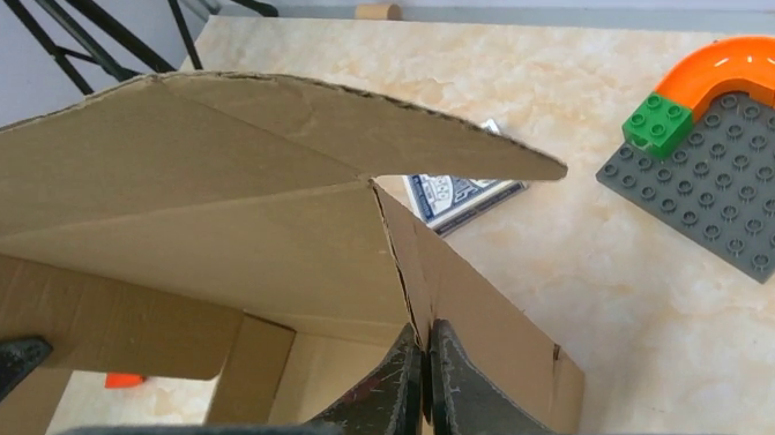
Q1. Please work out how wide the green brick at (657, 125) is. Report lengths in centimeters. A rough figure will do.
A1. Roughly 4 cm.

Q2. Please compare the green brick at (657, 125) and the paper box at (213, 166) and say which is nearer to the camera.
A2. The paper box is closer.

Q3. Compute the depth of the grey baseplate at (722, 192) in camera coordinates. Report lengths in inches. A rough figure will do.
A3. It's about 12 in away.

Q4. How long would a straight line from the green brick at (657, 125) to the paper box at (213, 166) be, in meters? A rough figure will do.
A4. Best guess: 0.29 m.

